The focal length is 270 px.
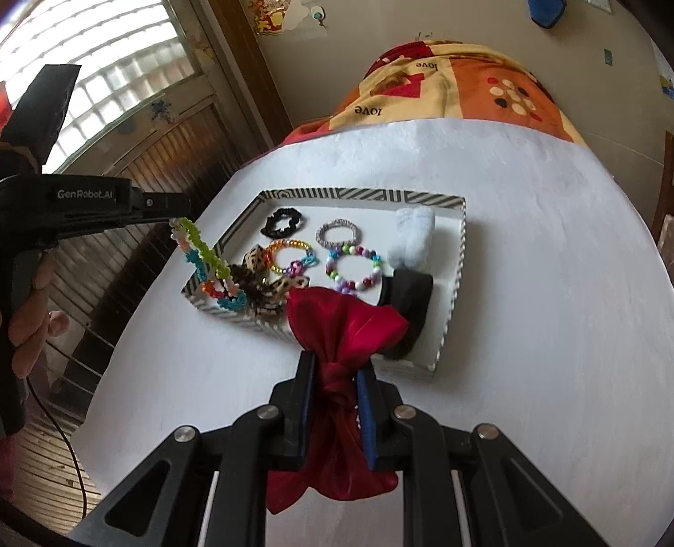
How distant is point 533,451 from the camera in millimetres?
144

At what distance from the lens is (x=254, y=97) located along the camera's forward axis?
677 mm

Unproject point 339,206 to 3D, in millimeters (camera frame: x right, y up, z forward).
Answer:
(4, 102, 405)

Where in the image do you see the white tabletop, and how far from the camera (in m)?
(542, 262), 0.256 m

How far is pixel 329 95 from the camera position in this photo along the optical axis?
709 millimetres

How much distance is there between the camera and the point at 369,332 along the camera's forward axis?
0.113 metres

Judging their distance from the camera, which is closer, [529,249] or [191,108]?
[529,249]

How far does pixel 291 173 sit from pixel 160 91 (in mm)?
414

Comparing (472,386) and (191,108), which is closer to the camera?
(472,386)

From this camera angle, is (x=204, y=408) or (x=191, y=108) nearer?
(x=204, y=408)

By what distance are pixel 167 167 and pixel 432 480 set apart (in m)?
0.697

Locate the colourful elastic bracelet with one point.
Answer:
(210,260)

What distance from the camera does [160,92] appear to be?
43.1 cm

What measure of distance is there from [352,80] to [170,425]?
2.884ft

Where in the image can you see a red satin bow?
[343,323]

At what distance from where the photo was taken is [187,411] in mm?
248

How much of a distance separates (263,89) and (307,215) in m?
0.594

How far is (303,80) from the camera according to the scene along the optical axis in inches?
26.97

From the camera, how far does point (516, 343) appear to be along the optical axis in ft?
0.694

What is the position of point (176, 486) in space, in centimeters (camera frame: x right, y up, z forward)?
(-3.7, -4.8, 4.0)
